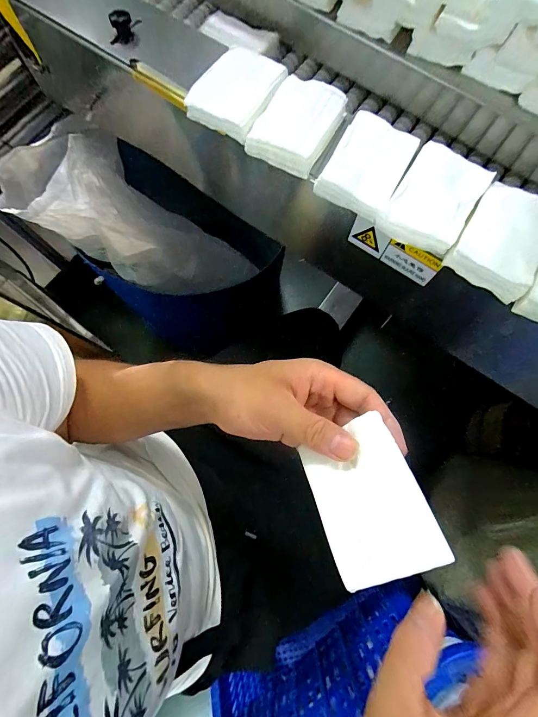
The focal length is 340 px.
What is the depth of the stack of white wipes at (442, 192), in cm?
33.8
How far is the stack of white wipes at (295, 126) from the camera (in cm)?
35.3
